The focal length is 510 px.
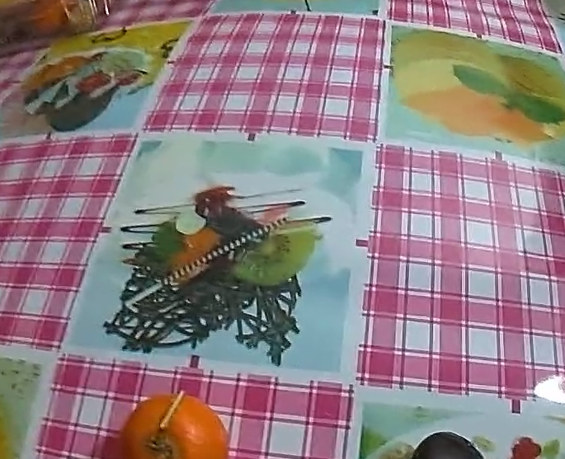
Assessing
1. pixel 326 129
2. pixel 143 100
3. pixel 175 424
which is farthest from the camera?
pixel 143 100

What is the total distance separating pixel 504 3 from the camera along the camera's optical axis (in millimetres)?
335

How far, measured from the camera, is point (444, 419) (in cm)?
16.1

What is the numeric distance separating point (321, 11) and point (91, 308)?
0.239 metres

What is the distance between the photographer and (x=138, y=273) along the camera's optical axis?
0.209m

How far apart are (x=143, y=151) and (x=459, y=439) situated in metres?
0.198

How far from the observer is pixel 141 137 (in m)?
0.258

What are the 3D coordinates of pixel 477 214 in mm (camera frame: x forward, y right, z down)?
(213, 85, -9)

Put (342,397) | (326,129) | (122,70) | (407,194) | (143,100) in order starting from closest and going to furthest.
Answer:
1. (342,397)
2. (407,194)
3. (326,129)
4. (143,100)
5. (122,70)

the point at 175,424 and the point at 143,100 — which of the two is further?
the point at 143,100

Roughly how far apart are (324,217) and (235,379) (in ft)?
0.261

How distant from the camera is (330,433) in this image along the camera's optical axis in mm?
163

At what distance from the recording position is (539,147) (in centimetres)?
23.6

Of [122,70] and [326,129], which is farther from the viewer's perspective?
[122,70]

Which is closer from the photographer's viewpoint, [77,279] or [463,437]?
[463,437]

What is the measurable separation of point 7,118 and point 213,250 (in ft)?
0.610

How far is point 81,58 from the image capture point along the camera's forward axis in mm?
315

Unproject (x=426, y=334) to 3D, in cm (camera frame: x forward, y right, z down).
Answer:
(18.1, 5.4, 3.9)

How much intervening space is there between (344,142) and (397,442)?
14.3 centimetres

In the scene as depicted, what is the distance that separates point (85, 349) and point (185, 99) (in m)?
0.145

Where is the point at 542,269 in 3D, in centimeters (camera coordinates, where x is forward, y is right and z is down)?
(19.4, 10.9, 1.3)

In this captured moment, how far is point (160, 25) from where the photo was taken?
1.079 feet

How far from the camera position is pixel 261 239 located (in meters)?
0.213
